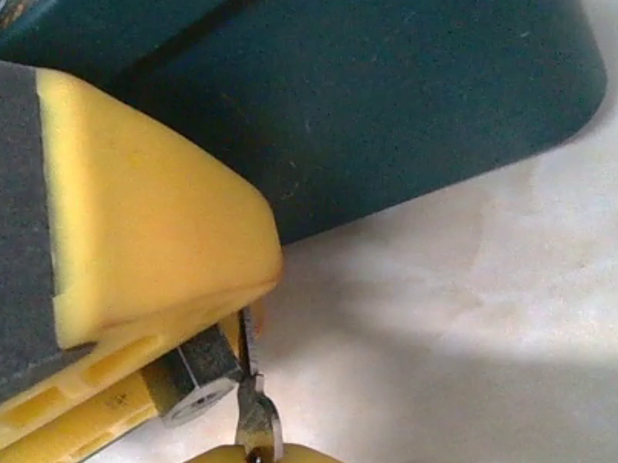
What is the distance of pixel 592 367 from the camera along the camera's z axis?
0.326 feet

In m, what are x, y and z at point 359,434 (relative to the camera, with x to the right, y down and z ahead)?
(0.010, 0.039, 0.116)

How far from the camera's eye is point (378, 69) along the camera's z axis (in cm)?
9.7

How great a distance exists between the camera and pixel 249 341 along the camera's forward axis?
0.336 ft

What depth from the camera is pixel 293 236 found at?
5.35 inches

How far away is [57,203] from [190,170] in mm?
21

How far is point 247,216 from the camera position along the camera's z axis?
0.089 m

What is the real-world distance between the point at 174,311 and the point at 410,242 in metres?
0.068

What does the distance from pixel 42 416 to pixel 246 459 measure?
2.8 centimetres

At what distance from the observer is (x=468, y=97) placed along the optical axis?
0.104 m

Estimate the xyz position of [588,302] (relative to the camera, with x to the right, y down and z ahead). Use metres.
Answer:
(0.046, 0.012, 0.104)

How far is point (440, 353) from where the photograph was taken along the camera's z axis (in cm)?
11.4

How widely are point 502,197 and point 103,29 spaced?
80 millimetres

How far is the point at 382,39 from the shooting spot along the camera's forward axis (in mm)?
92

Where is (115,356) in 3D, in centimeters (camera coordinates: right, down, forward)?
(-2.5, 1.6, 7.4)

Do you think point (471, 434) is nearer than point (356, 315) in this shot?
Yes

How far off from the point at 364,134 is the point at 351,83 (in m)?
0.013

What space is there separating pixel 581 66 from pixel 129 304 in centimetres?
8.2

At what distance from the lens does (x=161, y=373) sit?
94 millimetres

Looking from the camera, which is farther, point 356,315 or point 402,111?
point 356,315
